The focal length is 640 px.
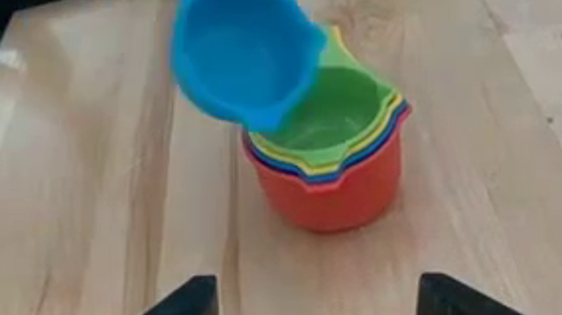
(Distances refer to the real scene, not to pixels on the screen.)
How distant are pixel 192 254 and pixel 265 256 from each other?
0.144 feet

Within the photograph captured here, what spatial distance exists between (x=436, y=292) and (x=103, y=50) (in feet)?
1.630

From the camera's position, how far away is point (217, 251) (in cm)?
35.9

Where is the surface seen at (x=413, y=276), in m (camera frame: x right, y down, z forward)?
(0.066, 0.060, 0.320)

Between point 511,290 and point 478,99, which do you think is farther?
point 478,99

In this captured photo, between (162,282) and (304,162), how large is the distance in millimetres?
112

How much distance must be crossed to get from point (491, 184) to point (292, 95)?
5.49 inches

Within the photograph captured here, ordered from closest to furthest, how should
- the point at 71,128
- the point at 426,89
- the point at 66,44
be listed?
the point at 426,89 → the point at 71,128 → the point at 66,44

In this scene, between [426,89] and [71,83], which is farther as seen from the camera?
[71,83]

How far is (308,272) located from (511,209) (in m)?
0.111

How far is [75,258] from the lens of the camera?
0.377 meters

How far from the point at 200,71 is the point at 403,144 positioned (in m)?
0.162

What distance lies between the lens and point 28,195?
0.430 meters

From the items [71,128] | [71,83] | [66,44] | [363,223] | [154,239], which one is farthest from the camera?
[66,44]

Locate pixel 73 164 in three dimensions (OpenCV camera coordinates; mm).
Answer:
(-147, 5, 444)

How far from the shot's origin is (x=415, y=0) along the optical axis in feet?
1.630

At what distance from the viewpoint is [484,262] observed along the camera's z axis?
1.040 feet

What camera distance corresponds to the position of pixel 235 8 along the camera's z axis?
10.77 inches

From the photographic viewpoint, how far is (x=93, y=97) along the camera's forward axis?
1.636 ft

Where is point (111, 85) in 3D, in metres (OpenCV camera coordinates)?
(-0.136, -0.057, 0.507)

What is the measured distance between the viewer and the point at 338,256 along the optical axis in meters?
0.338

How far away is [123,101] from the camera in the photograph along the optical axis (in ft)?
1.600

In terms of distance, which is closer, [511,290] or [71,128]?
[511,290]
